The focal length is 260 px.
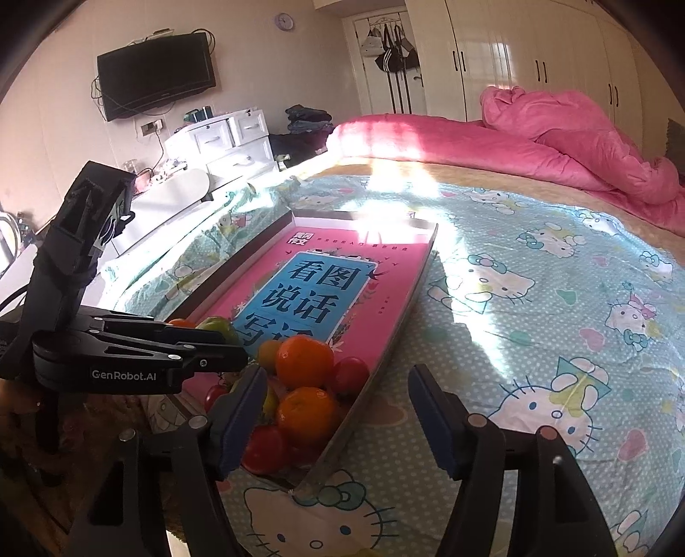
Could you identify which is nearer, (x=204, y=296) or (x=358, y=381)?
(x=358, y=381)

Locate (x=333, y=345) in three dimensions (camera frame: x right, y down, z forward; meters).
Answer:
(-0.005, 0.038, 0.216)

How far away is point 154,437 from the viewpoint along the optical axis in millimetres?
62

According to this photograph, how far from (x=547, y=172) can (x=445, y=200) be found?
1.267ft

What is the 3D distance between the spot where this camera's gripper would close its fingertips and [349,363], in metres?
0.045

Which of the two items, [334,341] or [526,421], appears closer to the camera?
[526,421]

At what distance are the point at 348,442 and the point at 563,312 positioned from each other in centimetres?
23.6

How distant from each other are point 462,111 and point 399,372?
8.610ft

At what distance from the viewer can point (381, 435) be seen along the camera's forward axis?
159 millimetres

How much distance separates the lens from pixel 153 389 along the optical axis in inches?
3.60

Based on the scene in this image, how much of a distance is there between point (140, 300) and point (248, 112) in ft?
4.614

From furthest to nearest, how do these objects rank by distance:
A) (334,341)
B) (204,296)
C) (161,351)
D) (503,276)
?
(204,296) → (503,276) → (334,341) → (161,351)

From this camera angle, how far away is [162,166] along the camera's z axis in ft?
3.263

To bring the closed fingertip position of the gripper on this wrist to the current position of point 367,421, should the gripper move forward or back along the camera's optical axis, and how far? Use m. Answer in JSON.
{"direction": "forward", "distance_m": 0.039}

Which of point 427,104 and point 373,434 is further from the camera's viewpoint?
point 427,104

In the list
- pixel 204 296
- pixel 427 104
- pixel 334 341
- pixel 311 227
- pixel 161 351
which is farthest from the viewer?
pixel 427 104

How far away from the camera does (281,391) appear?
0.184 meters

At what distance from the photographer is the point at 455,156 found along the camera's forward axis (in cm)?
58.2

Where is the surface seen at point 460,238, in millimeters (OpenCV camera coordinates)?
(159, -81, 314)

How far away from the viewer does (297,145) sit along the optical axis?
1.563 meters

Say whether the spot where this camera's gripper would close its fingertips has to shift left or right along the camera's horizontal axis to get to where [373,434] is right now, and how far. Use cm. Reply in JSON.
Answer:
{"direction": "right", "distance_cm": 2.1}

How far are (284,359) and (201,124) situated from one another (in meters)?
1.438

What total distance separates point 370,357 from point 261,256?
219mm

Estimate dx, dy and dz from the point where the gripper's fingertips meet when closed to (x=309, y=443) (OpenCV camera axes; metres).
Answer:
(-0.018, 0.046, 0.006)

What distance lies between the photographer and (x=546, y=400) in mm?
141

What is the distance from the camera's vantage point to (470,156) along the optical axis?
0.562 metres

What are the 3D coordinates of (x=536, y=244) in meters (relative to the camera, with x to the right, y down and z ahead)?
(0.270, -0.076, 0.281)
